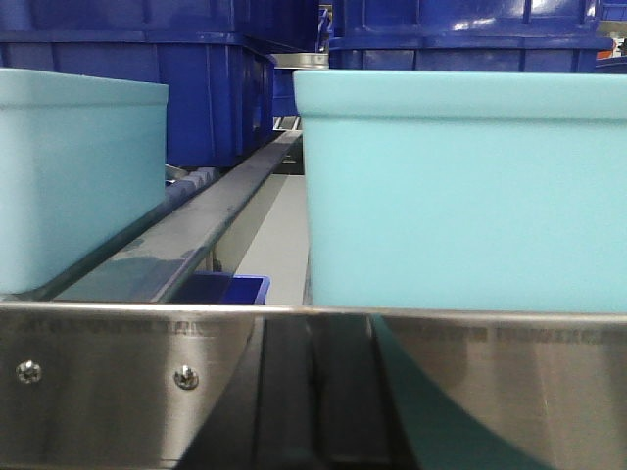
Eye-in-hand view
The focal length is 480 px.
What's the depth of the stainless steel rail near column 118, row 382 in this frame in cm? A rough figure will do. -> 20 centimeters.
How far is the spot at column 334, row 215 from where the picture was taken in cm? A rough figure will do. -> 23 centimeters.
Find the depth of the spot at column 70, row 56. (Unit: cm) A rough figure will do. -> 59 centimeters.
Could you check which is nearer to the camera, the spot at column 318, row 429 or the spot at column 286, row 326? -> The spot at column 318, row 429.
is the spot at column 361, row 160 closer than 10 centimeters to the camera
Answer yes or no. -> No.
